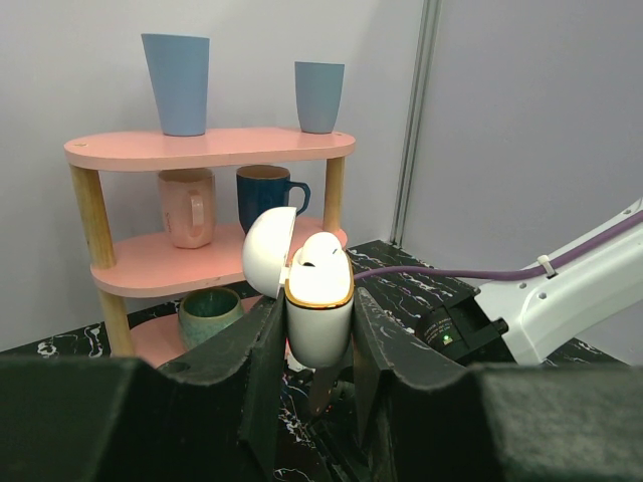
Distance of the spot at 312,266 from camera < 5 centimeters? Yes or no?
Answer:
no
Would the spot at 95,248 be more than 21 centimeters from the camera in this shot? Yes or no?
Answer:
yes
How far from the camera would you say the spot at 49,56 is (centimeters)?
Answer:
53.9 centimeters, roughly.
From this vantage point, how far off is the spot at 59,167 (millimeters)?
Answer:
Close to 597 millimeters.
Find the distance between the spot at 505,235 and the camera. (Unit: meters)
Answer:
Approximately 0.904 meters.
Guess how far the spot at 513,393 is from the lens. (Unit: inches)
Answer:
Roughly 1.3 inches.
